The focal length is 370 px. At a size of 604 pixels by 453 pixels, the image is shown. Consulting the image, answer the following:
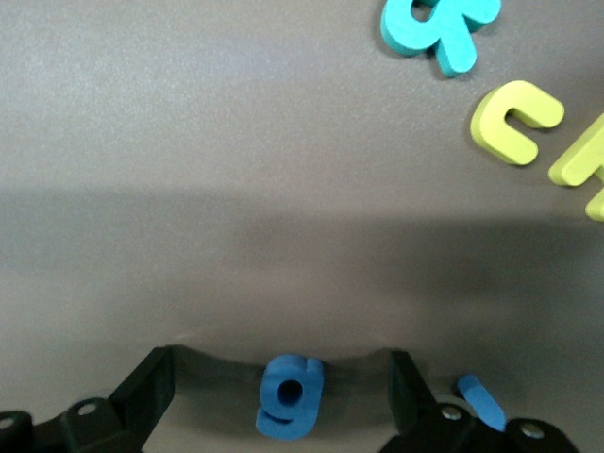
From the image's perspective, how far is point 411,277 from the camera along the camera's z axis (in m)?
0.138

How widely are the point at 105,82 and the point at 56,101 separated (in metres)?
0.019

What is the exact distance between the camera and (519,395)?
0.483ft

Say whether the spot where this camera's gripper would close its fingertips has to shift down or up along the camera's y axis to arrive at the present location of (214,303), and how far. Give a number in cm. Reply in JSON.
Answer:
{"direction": "up", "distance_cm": 3.4}

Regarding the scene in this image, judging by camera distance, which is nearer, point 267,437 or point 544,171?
point 544,171

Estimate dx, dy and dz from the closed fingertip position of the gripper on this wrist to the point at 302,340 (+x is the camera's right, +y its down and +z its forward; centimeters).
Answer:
(0.9, -1.9, -2.1)

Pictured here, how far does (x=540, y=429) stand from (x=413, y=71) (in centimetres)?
11.3

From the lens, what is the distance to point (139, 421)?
0.393 feet

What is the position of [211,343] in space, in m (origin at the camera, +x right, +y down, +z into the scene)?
(-0.037, 0.045, 0.144)

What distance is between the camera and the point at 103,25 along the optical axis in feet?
0.403

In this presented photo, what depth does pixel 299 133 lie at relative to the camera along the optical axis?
129mm

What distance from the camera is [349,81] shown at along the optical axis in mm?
126

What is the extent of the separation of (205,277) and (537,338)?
132 mm

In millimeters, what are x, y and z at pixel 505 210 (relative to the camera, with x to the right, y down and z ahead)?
(74, -7, 133)

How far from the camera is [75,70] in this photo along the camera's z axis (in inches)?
4.95

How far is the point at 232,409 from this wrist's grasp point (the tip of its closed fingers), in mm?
27

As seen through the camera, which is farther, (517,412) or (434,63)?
(517,412)

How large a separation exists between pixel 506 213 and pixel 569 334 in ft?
0.184

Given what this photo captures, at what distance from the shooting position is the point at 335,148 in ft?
0.426

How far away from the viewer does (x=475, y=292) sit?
5.48 inches

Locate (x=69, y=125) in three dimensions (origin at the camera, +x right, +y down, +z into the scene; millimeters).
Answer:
(-84, -38, 129)

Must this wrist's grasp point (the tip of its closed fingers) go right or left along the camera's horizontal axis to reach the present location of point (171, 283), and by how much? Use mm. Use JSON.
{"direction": "left", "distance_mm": 41}

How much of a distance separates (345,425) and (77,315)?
4.58 inches

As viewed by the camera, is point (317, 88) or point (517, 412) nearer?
point (317, 88)

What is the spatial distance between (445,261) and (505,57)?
7.4 centimetres
